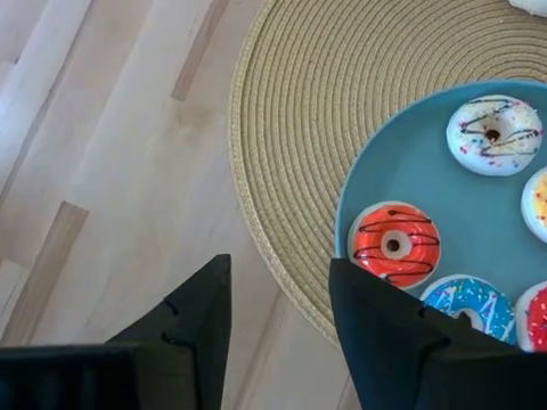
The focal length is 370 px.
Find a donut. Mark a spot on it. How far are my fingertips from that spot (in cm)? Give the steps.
Where the fingertips would meet: pixel (285, 273), depth ≈ 11.0 cm
Donut: pixel (495, 131), depth ≈ 21.0 cm
Forward = object depth - fingertip depth = 21.0 - 11.0 = 10.0 cm
Right of the fingertips ≈ 13.0 cm
Down from the fingertips ≈ -6.4 cm
Straight-line distance = sqrt(forward^2 + right^2 + down^2) = sqrt(10.0^2 + 13.0^2 + (-6.4)^2) = 17.6 cm
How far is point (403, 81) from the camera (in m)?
0.24
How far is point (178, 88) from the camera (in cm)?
26.4
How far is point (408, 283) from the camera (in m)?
0.20
